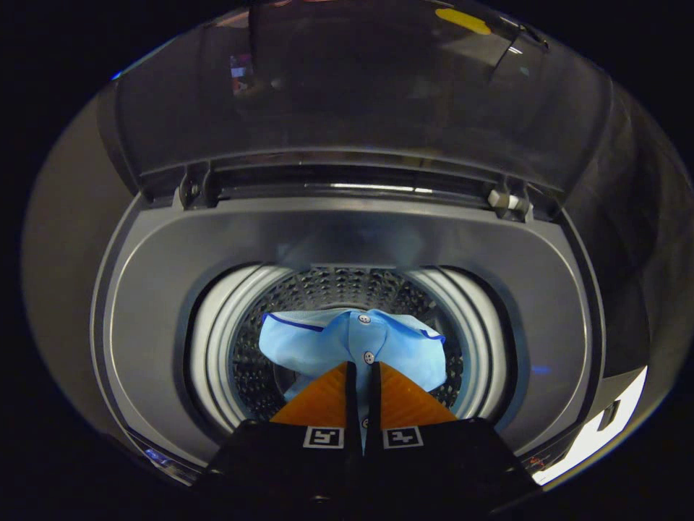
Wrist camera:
- The surface at <194, 197> to the surface at <343, 391>, how far, in cm? Return JSON.
- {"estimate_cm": 14.6}
- Which of the surface at <194, 197> or the surface at <335, 414> is the shorter distance from the camera? Return JSON.
- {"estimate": "surface at <335, 414>"}
- Need depth of the surface at <202, 197> from the camera. (in cm) Return JSON.
- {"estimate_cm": 11.3}
- The surface at <520, 200> and the surface at <380, 389>: distance, in cm? Return JSON.
- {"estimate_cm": 14.6}
- Guess how far the surface at <520, 200> is from the lens. (in cm) Return JSON.
- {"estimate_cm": 11.1}
- From the viewpoint of this shot, is the surface at <380, 389> under 8 centimeters away? Return JSON.
- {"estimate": false}
